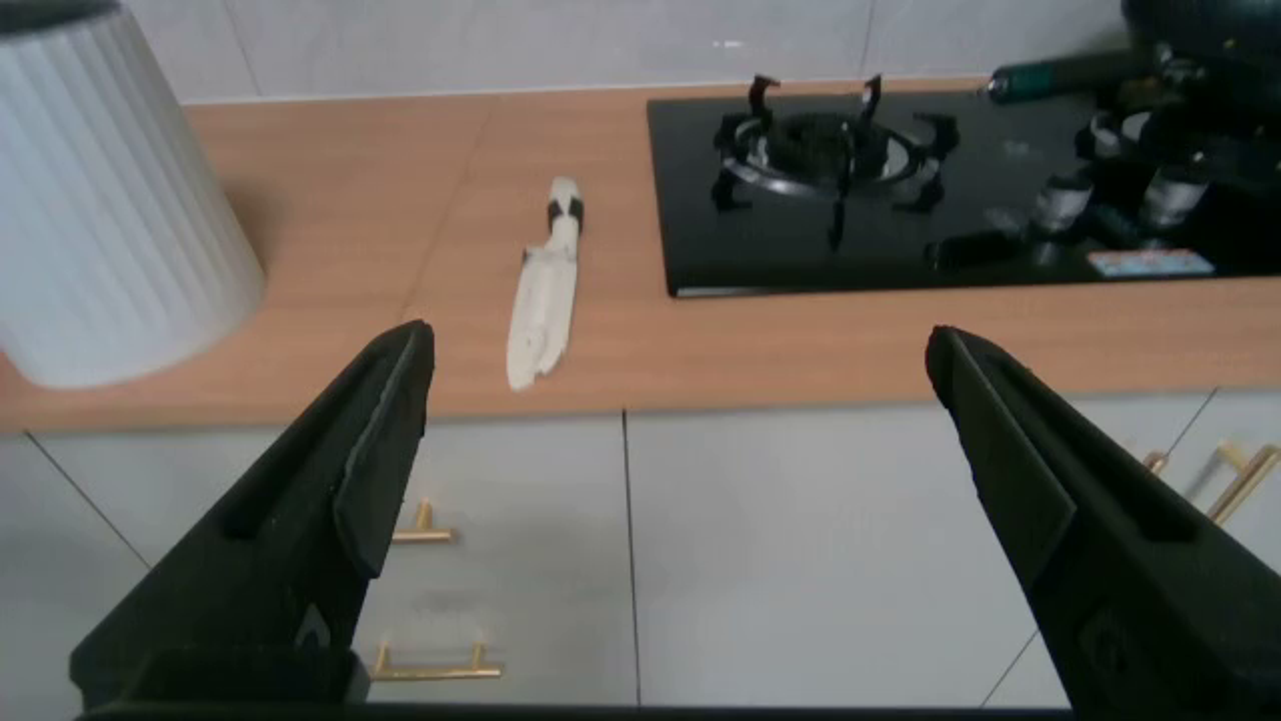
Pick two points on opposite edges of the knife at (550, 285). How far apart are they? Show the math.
Real size ≈ 3.9 cm
Endpoints: (520, 281), (575, 289)
Apparent size = √((575 - 520)² + (289 - 281)²) = 56 px
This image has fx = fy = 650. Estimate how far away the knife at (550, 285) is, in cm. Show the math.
Depth = focal length · real size / apparent size = 650 · 3.9 / 56 = 45.3 cm
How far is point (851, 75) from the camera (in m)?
0.879
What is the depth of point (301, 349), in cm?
42.4
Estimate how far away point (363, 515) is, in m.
0.089
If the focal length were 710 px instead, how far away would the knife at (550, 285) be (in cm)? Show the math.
Depth = focal length · real size / apparent size = 710 · 3.9 / 56 = 49.4 cm
